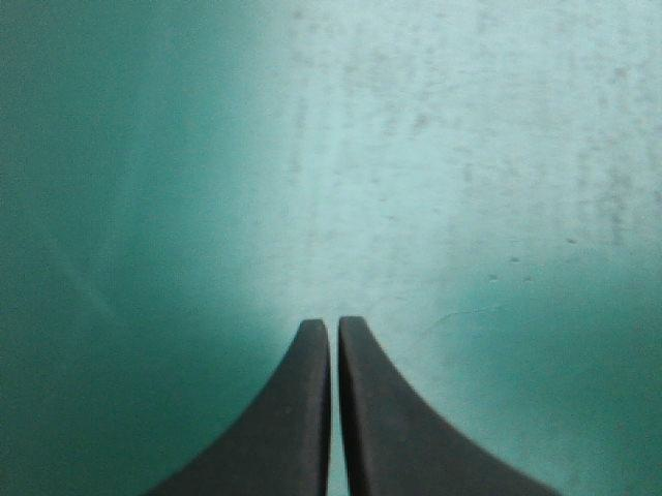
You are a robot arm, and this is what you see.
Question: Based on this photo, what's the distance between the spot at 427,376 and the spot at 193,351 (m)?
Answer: Approx. 0.097 metres

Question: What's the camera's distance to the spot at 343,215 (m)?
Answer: Approx. 0.226 metres

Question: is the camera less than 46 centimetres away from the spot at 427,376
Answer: Yes

